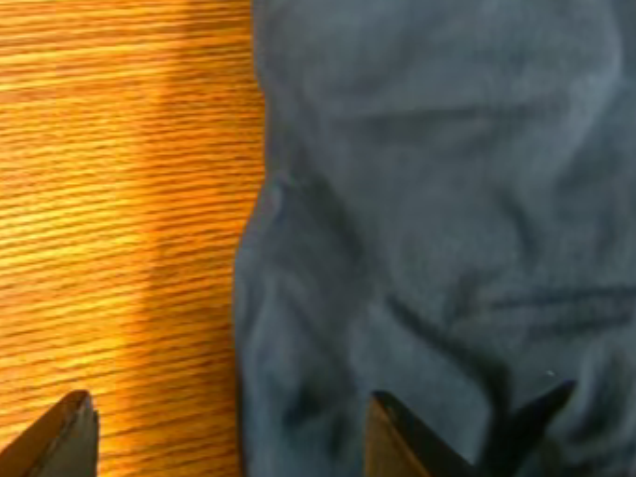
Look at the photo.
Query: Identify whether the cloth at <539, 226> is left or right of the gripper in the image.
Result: Right, I think.
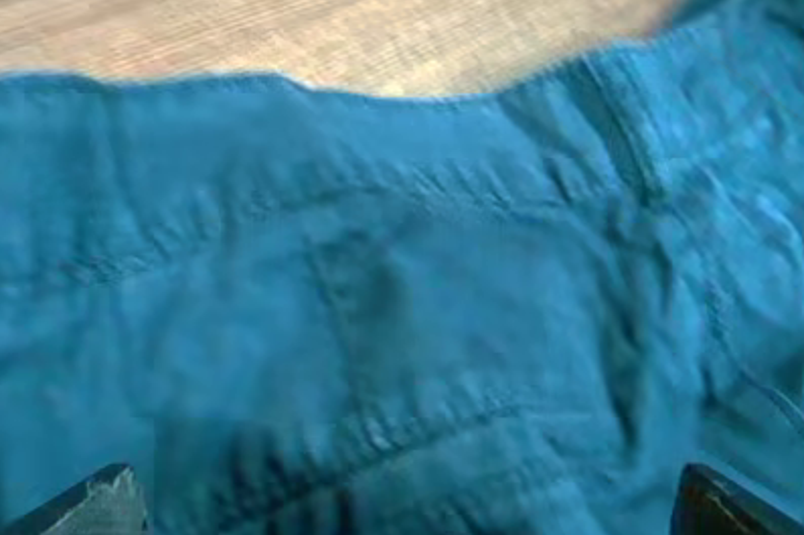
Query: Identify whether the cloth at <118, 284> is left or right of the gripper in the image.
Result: Left, I think.
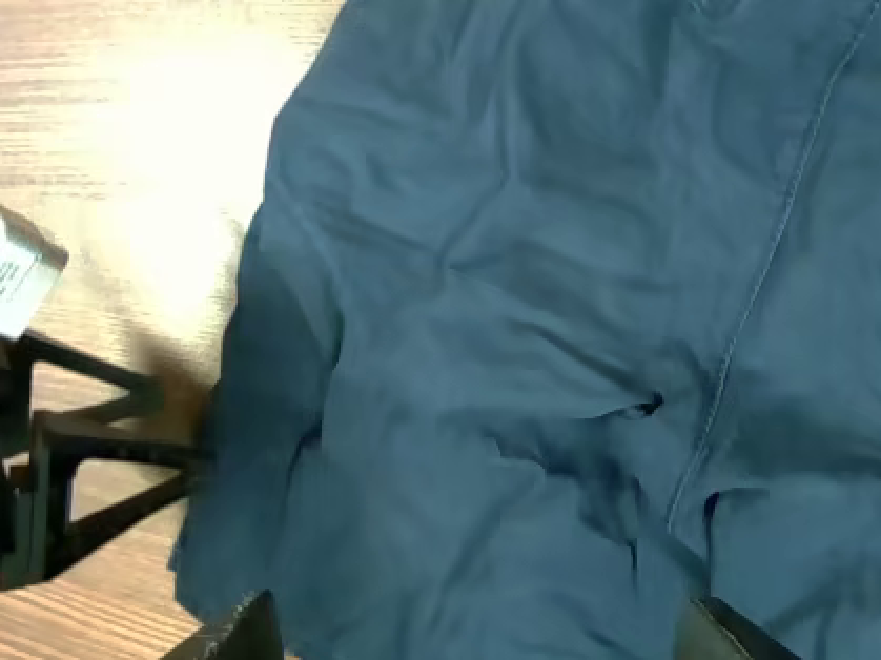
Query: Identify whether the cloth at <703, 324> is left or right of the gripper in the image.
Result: Right, I think.
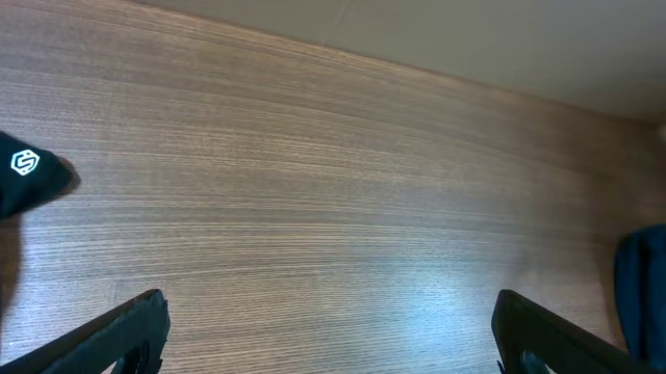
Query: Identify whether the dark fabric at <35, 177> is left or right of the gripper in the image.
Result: Left, I think.
